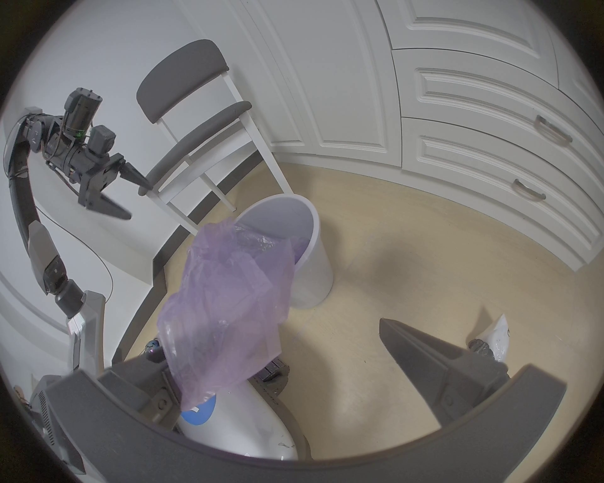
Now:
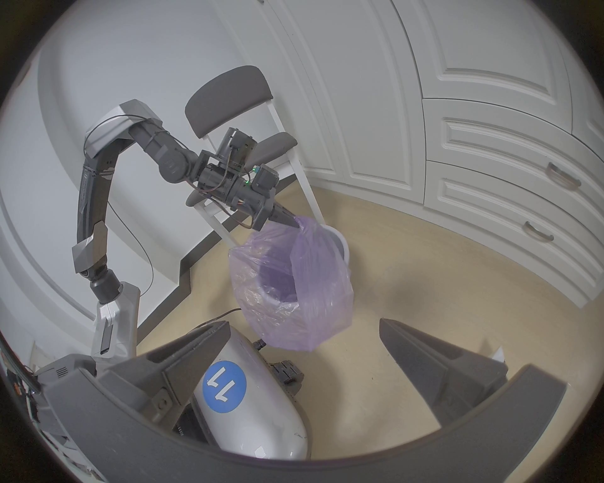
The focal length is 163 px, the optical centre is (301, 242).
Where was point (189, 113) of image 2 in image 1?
[140, 98]
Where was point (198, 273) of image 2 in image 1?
[172, 271]
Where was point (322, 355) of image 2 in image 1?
[307, 341]
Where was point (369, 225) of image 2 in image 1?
[344, 196]
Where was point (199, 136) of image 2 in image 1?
[153, 121]
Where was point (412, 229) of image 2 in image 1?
[391, 195]
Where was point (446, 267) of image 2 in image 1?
[432, 233]
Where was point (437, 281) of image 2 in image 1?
[424, 248]
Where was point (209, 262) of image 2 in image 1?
[181, 256]
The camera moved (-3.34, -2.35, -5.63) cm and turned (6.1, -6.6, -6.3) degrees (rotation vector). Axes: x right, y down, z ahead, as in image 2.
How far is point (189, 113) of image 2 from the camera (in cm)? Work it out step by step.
Same point in image 1: (140, 98)
Lens distortion: too large to triangulate
Depth ~ 51.1 cm
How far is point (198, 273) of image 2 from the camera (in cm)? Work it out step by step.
Same point in image 1: (172, 271)
Lens distortion: too large to triangulate
Depth ~ 96.5 cm
